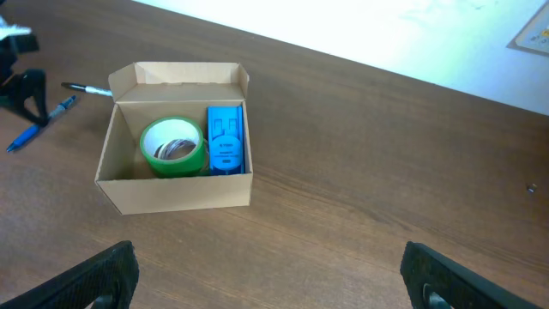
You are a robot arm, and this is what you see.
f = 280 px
Using the camera's axis convention (x right, y down, z forward), give the vector in meters that goes from the gripper's fingertips to the green tape roll.

(-0.160, -0.073, 0.344)

